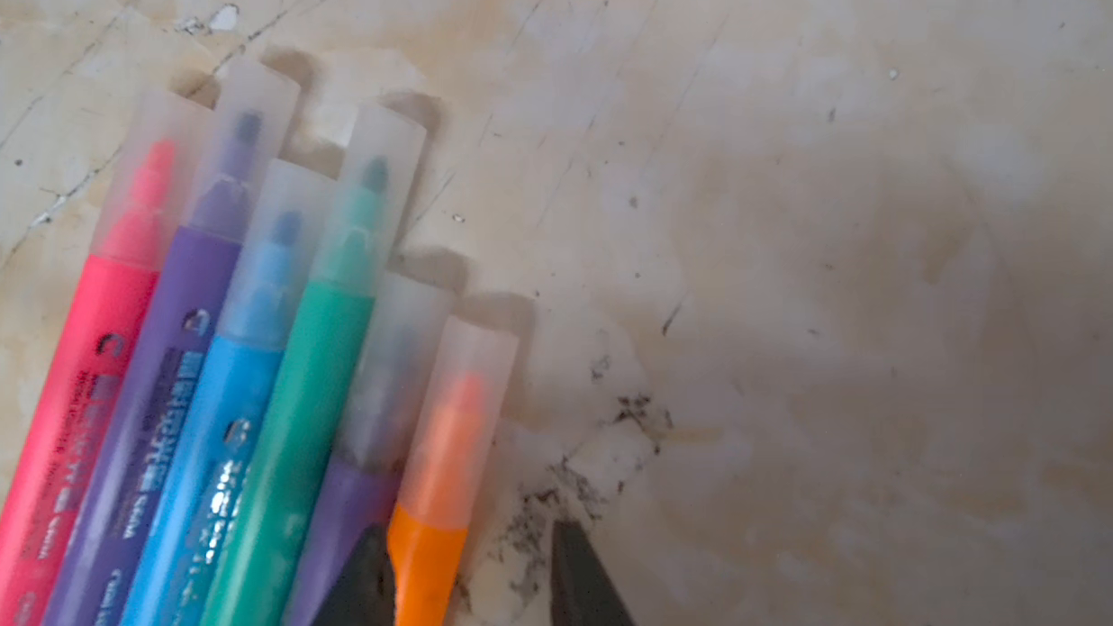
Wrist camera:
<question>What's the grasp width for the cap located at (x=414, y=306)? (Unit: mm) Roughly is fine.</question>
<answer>about 15 mm</answer>
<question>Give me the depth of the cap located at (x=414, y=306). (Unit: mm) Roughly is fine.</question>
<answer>about 131 mm</answer>
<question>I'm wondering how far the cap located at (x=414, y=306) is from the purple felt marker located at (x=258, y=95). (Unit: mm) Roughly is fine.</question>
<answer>about 57 mm</answer>
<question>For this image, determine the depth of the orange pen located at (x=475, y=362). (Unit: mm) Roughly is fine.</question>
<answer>about 128 mm</answer>
